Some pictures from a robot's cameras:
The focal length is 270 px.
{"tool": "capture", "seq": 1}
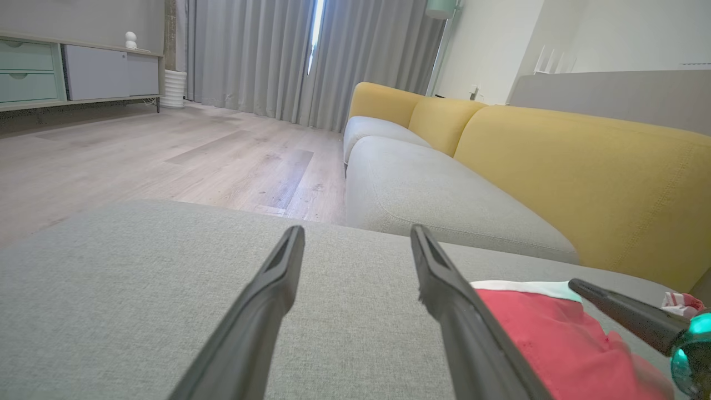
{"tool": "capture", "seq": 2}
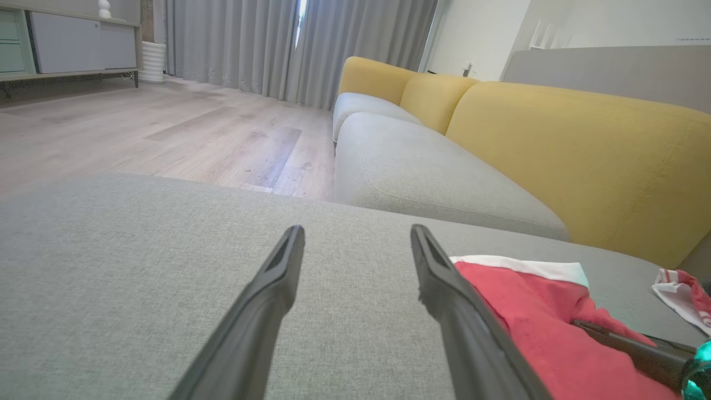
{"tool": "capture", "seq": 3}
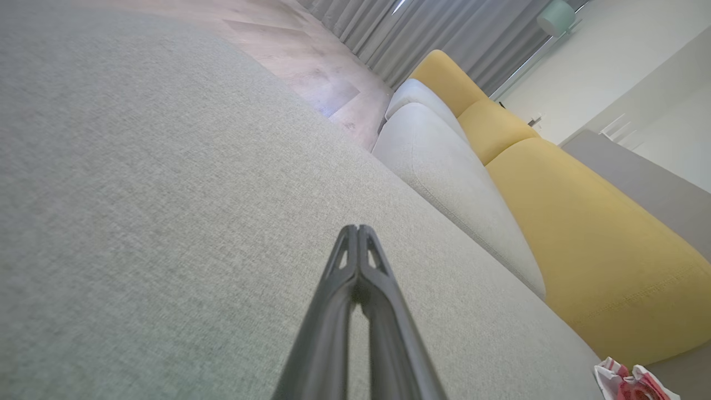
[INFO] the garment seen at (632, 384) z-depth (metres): 0.380
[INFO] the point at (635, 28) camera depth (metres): 1.759
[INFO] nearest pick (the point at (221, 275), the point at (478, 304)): point at (221, 275)
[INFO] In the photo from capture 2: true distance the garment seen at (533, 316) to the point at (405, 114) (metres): 1.896
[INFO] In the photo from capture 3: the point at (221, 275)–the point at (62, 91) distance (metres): 0.148
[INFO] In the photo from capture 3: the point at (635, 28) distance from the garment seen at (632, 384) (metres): 2.578
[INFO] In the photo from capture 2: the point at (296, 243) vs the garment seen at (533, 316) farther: garment seen at (533, 316)
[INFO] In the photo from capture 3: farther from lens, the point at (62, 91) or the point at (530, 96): point at (530, 96)
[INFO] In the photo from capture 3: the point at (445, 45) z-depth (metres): 3.067
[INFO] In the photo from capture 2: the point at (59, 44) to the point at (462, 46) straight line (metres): 2.742
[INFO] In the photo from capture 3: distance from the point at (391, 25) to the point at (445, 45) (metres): 0.663
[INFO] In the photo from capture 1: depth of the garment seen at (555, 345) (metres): 0.199
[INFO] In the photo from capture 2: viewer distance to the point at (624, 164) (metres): 0.623
